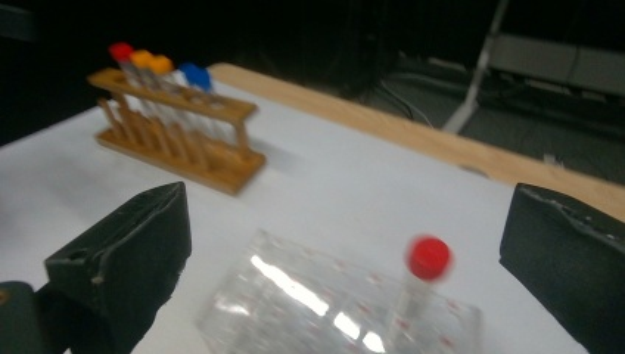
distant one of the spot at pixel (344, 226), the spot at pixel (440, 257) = spot at pixel (344, 226)
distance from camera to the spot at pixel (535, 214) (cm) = 7.5
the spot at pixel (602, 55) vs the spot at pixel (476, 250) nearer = spot at pixel (476, 250)
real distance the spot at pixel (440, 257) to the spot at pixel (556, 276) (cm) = 8.7
